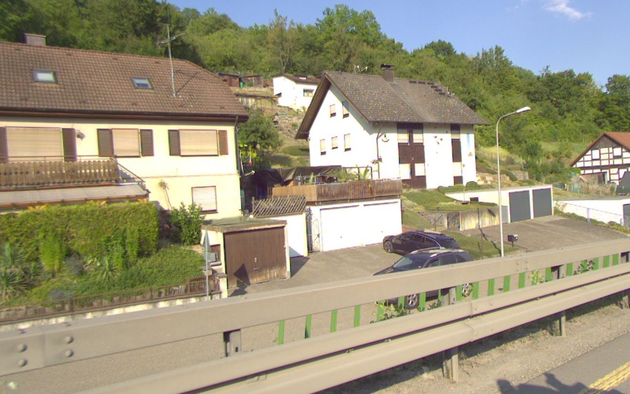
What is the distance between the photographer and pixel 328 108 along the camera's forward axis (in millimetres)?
43492

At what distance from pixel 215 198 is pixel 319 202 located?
5.54 m

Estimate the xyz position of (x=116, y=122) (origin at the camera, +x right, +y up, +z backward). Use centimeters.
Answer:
(-887, 322, -2247)

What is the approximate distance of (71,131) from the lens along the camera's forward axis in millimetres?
21557

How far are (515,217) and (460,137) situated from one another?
11.5 meters

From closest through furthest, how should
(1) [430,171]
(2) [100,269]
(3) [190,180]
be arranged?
(2) [100,269] < (3) [190,180] < (1) [430,171]

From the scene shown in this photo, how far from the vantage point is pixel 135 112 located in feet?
73.3

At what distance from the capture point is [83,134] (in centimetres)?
2178

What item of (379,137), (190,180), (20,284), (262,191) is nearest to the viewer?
(20,284)

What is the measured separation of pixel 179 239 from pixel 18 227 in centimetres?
590

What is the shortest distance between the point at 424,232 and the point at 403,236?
1.43 meters

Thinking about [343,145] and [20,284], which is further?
[343,145]

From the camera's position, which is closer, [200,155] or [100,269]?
[100,269]

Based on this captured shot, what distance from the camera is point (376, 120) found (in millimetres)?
38196

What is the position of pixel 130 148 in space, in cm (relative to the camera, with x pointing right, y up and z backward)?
(-839, 213, -2282)

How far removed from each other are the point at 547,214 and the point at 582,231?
426 cm

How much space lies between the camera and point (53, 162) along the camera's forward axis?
65.1 feet

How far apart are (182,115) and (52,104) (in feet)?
17.3

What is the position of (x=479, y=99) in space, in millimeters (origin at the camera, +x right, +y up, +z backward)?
(27190, 15515, -77590)

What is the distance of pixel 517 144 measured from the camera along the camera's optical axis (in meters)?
72.5

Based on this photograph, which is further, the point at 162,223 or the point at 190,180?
the point at 190,180

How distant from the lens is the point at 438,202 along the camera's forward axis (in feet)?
114

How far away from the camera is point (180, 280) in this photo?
18.3 metres
